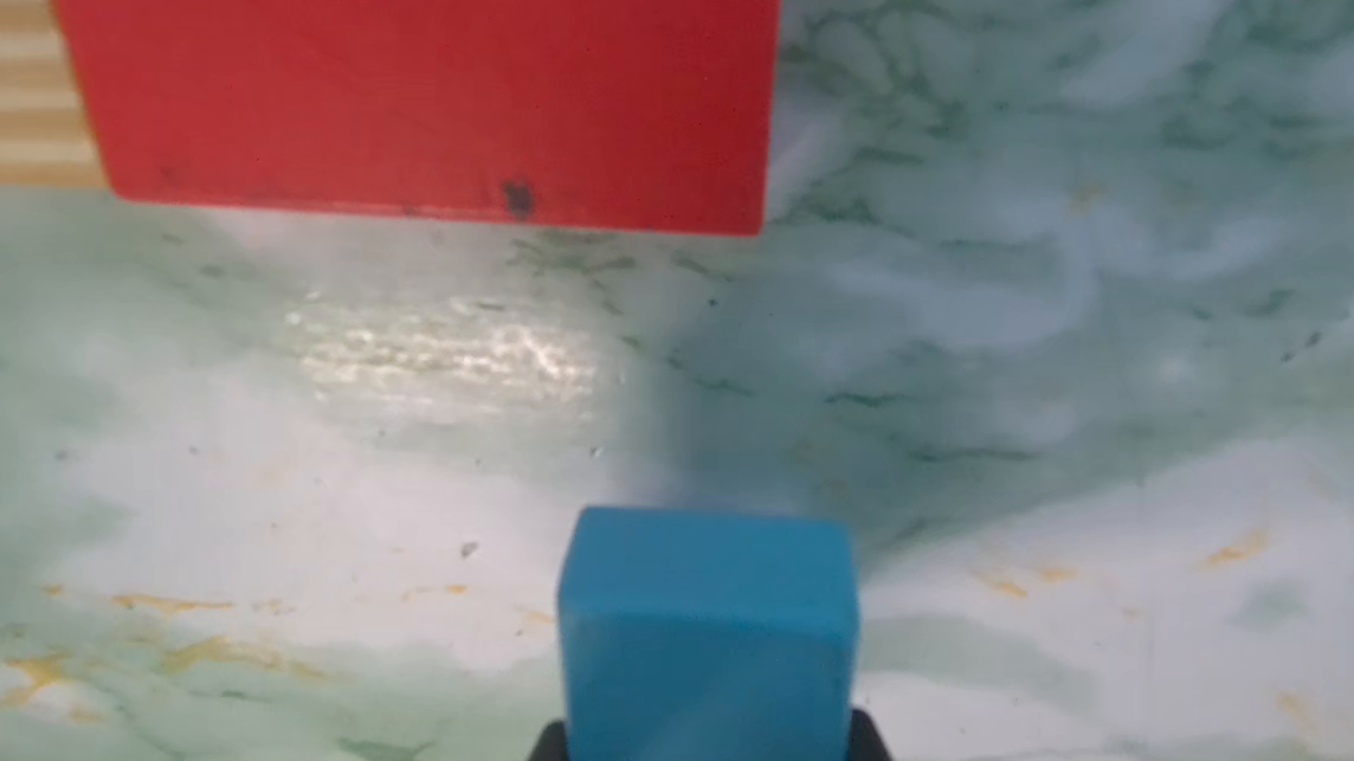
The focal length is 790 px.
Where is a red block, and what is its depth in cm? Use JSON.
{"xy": [376, 24], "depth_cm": 6.7}
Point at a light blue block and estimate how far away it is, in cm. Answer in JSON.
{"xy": [708, 611], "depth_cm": 7.2}
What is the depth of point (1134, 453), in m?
0.099
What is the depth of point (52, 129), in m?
0.072
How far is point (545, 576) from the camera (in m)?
0.112
